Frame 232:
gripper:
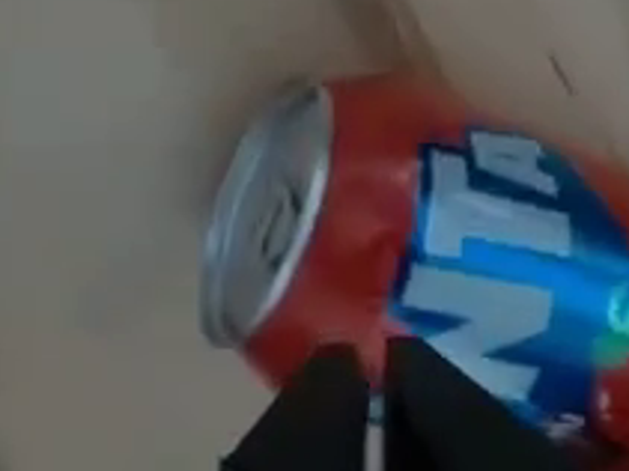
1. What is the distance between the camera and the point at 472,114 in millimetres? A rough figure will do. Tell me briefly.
About 172 mm from the camera.
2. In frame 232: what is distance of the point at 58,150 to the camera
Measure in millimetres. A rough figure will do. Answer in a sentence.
The point at 58,150 sits about 200 mm away.
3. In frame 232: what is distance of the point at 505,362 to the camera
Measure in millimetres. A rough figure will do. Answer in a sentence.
I'd say 159 mm.
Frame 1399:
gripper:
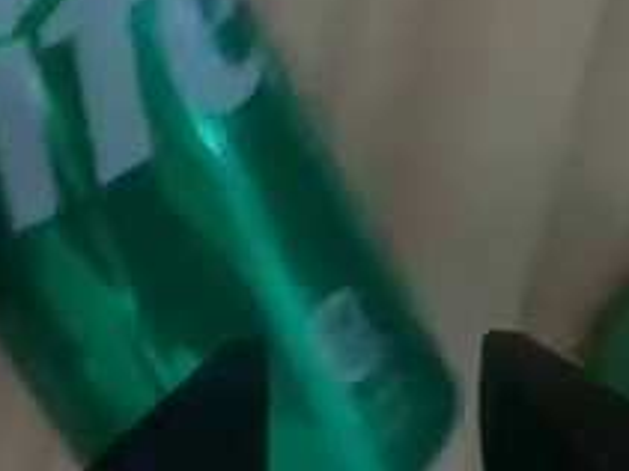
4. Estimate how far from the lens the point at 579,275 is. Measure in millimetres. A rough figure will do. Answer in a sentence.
The camera is 219 mm from the point at 579,275.
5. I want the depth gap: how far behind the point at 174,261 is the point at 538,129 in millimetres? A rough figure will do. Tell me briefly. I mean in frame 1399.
76 mm more distance.
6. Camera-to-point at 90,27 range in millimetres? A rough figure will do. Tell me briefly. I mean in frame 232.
Close to 191 mm.
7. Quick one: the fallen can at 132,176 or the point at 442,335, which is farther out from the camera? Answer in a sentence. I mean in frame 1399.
That would be the point at 442,335.
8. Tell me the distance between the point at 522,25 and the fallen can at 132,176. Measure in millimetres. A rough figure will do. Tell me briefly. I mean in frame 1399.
About 108 mm.
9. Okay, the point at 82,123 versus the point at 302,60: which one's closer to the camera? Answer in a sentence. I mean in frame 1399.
The closer one is the point at 82,123.
